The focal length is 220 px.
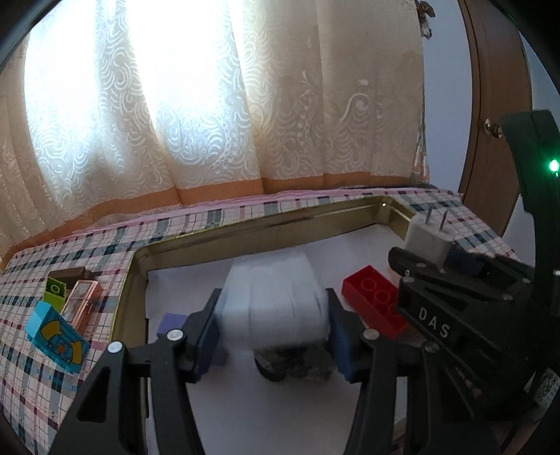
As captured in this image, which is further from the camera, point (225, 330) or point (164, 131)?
point (164, 131)

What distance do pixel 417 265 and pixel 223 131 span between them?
0.283 meters

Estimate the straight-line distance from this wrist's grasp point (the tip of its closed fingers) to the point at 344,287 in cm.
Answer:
6.7

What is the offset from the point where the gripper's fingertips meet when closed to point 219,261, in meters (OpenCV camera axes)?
(-0.055, -0.013, 0.081)

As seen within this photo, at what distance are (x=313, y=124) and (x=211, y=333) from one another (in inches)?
12.23

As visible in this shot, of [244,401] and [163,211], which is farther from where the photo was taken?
[163,211]

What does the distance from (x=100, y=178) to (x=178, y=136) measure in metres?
0.192

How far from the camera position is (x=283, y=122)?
28.4 centimetres

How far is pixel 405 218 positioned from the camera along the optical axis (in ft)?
0.698

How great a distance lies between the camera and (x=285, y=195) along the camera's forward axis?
13.21 inches

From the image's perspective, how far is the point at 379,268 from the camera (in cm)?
19.6

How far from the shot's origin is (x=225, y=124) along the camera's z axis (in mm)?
264

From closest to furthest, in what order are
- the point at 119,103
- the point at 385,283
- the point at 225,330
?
1. the point at 225,330
2. the point at 385,283
3. the point at 119,103

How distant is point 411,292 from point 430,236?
0.058 m

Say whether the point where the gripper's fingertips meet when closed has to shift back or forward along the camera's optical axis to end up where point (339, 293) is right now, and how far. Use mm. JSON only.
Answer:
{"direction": "forward", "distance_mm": 48}

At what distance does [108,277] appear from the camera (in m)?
0.213

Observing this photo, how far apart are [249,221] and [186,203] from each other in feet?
0.636

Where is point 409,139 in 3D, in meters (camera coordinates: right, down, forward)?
(0.262, -0.193, 0.318)

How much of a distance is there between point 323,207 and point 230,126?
176 millimetres

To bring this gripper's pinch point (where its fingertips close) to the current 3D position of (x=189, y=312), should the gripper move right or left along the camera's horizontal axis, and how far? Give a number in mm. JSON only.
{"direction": "left", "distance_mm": 73}

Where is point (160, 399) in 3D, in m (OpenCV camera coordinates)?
(-0.033, 0.046, 0.043)

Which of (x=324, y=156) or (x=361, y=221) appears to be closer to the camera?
(x=361, y=221)

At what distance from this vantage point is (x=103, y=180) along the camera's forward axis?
29.5 cm

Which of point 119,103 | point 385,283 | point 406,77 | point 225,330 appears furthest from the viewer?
point 406,77

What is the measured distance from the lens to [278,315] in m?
0.094

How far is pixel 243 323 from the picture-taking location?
92mm

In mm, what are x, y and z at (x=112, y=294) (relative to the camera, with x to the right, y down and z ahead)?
(-188, 63, 191)
